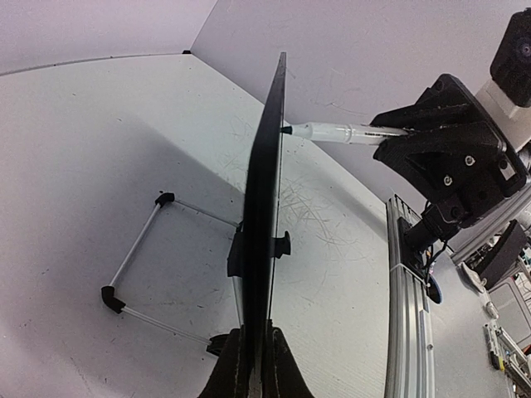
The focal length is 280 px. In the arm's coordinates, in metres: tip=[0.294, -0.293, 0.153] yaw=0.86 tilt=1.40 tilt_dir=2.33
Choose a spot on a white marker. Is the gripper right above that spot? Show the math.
White marker: pixel (316, 132)
Where the gripper would land: (162, 396)
Error right in the image ≈ -0.001 m
Error up in the image ≈ 0.069 m
Image right, in the arm's axes = (cos(yaw), sin(yaw)) = (cos(0.86), sin(0.86)) = (0.652, 0.758)
Image up, in the arm's axes = (-sin(yaw), cos(yaw)) = (-0.758, 0.652)
Move = error right · image right + error up · image up = -0.001 · (0.652, 0.758) + 0.069 · (-0.758, 0.652) = (-0.053, 0.044) m
Goal = tip + move = (0.294, -0.293) + (-0.053, 0.044) = (0.241, -0.249) m
Length of the move = √((-0.053)² + 0.044²) = 0.069 m
Lined up (within 0.02 m)? 0.069 ≥ 0.02, so no
